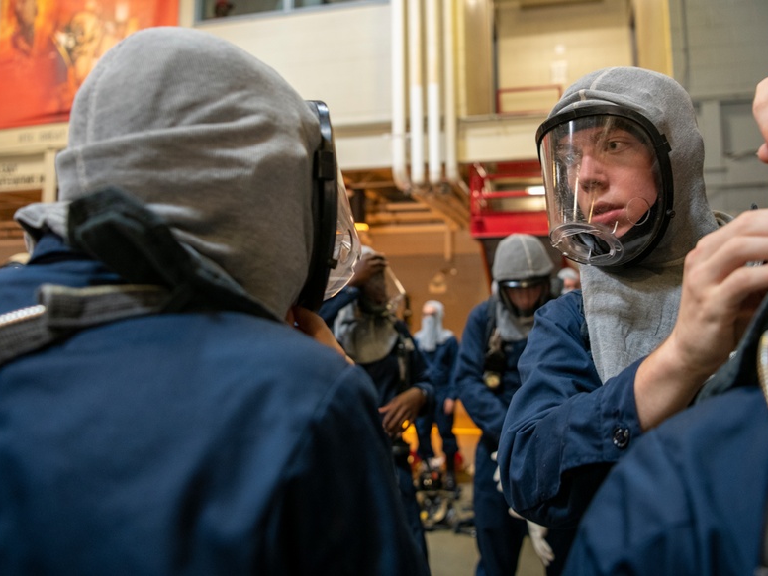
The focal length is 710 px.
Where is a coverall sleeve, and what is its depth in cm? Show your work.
Location: (562, 421)
Endpoints: (552, 526), (576, 292)
Size in the image = sqrt((576 - 552)^2 + (526 - 292)^2) = 235 px
True size: about 27.9 cm
Distance = focal length * true size / size in the image = 710 * 27.9 / 235 = 84.3 cm
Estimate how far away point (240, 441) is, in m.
0.55
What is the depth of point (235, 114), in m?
0.66
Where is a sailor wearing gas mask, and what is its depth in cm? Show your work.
Location: (628, 289)
Endpoints: (569, 523), (676, 83)
Size in the image = sqrt((676 - 569)^2 + (523 - 83)^2) = 453 px
True size: about 58.9 cm
Distance = focal length * true size / size in the image = 710 * 58.9 / 453 = 92.3 cm
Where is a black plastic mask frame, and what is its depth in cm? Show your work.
Location: (321, 213)
Endpoints: (315, 310), (327, 106)
Size in the image = sqrt((327 - 315)^2 + (310 - 106)^2) = 204 px
True size: about 21.9 cm
Distance = focal length * true size / size in the image = 710 * 21.9 / 204 = 76.2 cm
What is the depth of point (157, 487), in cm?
53.3
